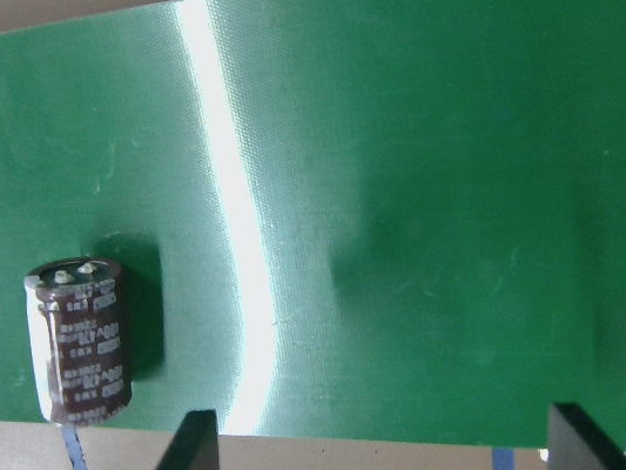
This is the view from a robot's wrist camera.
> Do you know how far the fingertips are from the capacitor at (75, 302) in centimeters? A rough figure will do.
about 10 centimeters
